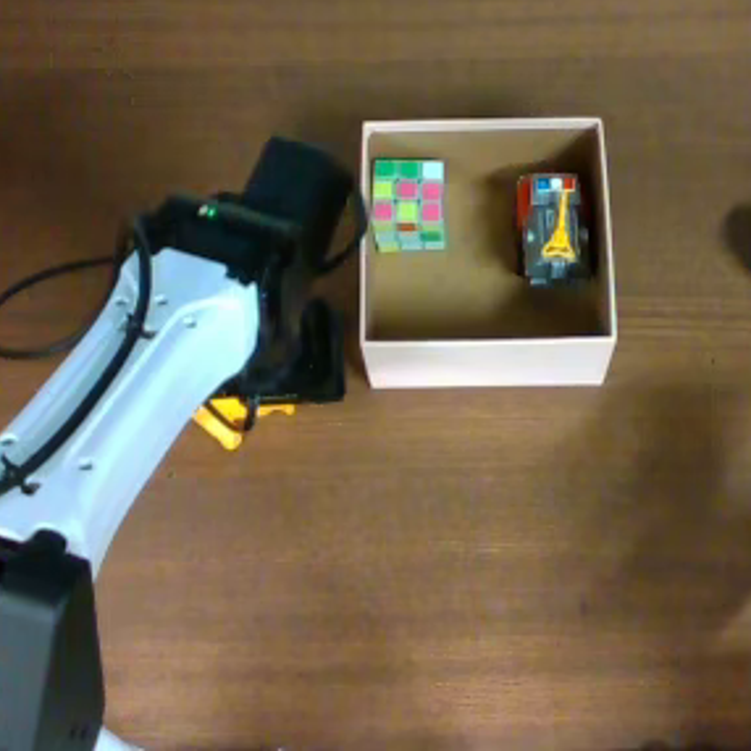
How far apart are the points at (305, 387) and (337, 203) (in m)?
0.131
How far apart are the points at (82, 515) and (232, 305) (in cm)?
13.9
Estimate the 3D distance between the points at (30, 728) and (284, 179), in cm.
33.6
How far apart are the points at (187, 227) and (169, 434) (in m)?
0.113
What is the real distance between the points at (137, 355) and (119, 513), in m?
0.068
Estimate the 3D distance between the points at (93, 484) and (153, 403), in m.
0.053
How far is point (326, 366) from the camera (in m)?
0.778
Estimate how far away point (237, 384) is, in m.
0.749
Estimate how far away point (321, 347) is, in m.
0.781
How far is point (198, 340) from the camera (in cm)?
54.8
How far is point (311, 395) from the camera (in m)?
0.775
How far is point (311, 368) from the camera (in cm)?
77.5
